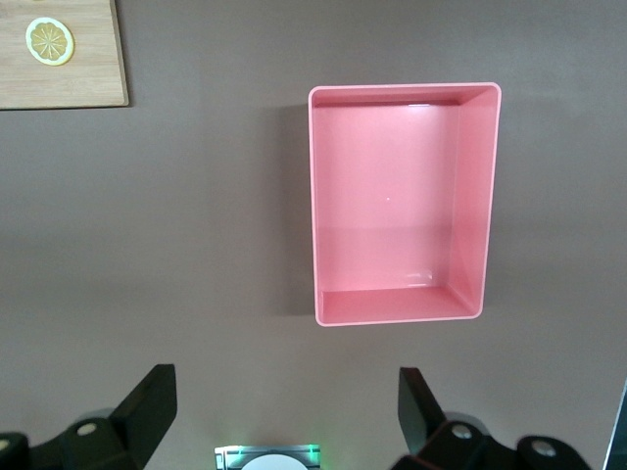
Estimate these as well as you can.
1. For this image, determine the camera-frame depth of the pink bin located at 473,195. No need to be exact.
21 in
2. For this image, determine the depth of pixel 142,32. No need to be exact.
21 in
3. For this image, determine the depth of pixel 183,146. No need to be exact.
22 in
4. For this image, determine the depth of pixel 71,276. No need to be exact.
24 in
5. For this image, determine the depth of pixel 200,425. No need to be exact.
27 in
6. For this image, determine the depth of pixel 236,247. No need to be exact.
24 in
